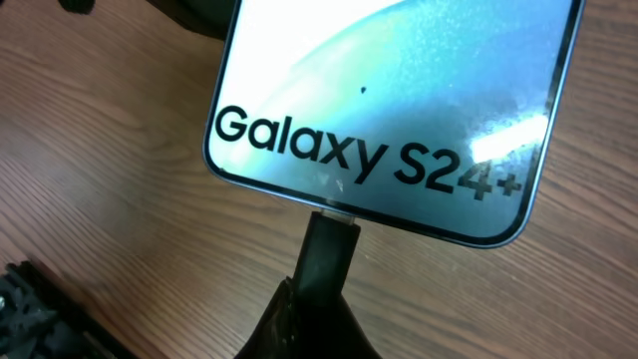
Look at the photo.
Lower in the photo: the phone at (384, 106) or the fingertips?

the fingertips

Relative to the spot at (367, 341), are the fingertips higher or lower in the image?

higher

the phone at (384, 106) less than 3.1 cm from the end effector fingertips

no

